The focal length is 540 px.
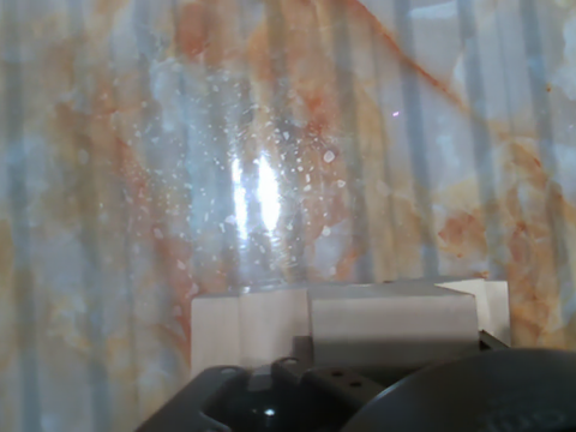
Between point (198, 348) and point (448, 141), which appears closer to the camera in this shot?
point (198, 348)

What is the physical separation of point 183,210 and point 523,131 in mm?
243

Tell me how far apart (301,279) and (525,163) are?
0.17 meters

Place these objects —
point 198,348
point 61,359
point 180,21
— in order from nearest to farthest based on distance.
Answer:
1. point 198,348
2. point 61,359
3. point 180,21

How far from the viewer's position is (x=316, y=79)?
0.38 m

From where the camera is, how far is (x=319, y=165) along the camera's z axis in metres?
0.38

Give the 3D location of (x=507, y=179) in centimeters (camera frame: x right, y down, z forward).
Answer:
(15.2, -2.5, 37.6)

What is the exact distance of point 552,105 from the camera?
0.38m

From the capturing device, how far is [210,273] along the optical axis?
0.37 meters

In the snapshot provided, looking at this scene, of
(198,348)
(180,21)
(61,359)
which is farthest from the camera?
(180,21)

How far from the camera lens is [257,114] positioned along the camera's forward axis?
0.38 metres

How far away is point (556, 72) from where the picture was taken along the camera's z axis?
383 mm

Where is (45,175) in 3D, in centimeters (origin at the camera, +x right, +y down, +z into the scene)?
(-16.4, -2.7, 37.1)

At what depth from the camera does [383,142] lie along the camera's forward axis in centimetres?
37.7

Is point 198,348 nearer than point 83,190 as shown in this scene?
Yes

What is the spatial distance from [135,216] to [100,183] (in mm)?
33

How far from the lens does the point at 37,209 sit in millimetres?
369

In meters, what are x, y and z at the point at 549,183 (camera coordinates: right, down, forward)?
(0.182, -0.023, 0.376)

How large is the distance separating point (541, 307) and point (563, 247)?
4.4 centimetres

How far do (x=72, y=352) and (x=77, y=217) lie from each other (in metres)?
0.09

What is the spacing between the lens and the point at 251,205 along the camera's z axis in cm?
37.2

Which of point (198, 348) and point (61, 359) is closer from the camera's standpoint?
point (198, 348)

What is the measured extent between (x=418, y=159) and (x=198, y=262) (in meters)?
0.17
